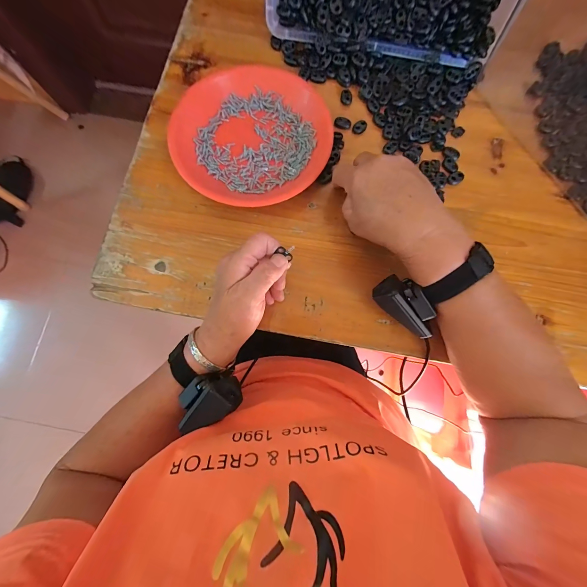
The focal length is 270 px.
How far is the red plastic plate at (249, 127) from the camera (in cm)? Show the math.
Edges: (167, 136), (333, 136)
True size ≈ 21.0 cm
Apparent size = 333 - 167 = 166 px
Distance from the camera = focal length · true size / apparent size = 270 · 21.0 / 166 = 34.2 cm
